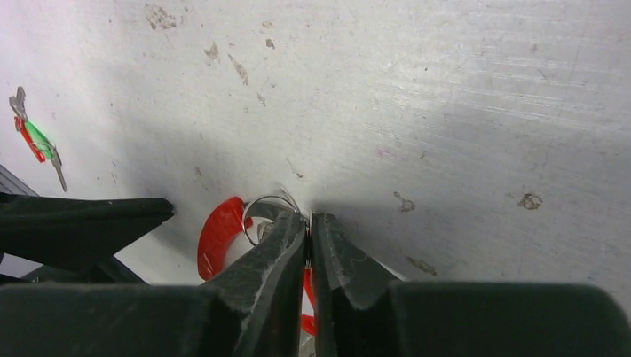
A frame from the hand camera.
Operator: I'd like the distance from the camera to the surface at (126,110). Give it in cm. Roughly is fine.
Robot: 22 cm or so.
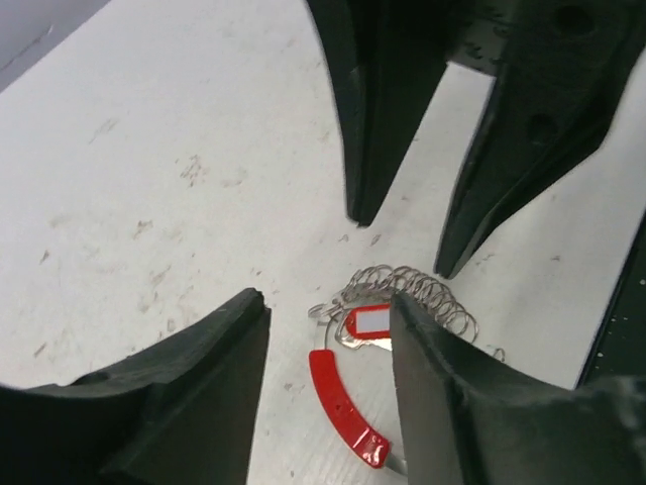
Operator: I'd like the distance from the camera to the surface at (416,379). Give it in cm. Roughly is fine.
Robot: 10 cm or so.
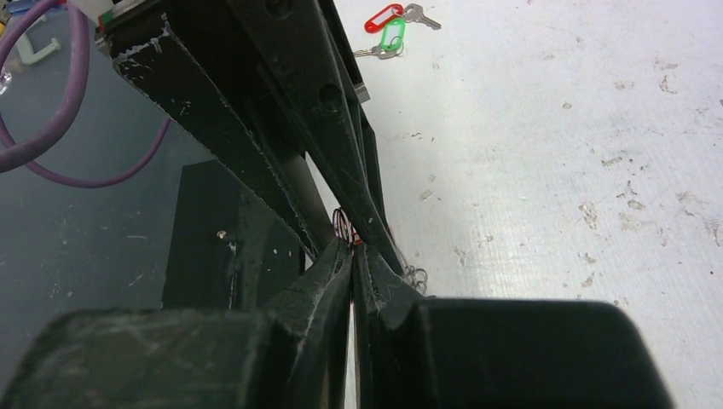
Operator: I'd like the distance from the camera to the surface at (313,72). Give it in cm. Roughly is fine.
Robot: 12 cm or so.
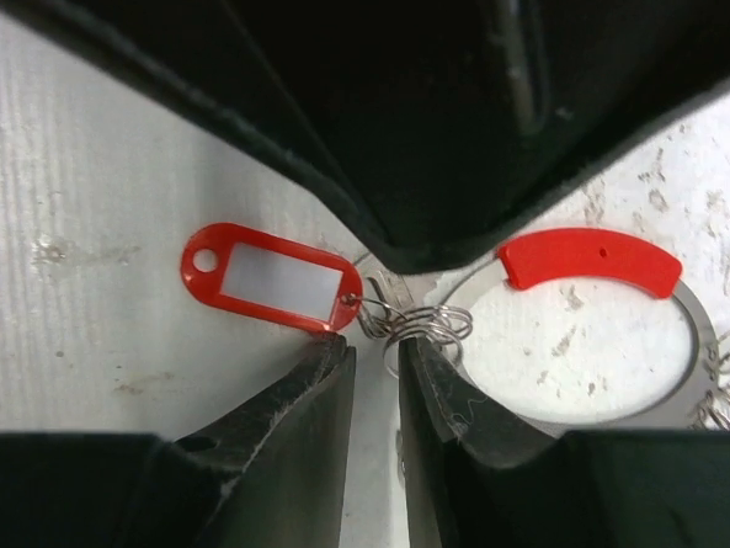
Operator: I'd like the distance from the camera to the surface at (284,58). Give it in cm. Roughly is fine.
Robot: 4 cm or so.
